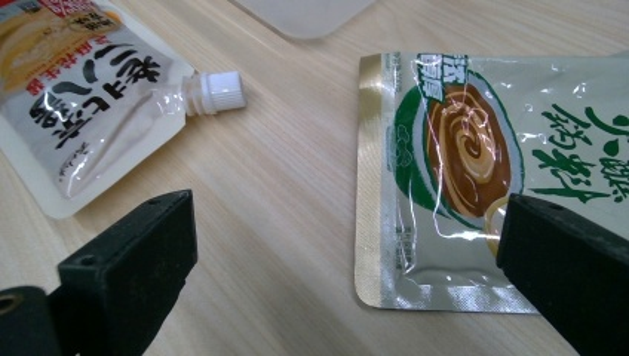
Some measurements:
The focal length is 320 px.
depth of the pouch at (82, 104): 15.1 centimetres
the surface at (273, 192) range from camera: 14.0 centimetres
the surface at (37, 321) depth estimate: 4.7 centimetres
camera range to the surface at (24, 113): 15.1 centimetres
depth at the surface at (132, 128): 14.1 centimetres
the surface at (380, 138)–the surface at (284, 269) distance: 6.8 centimetres
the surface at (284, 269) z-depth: 12.5 centimetres
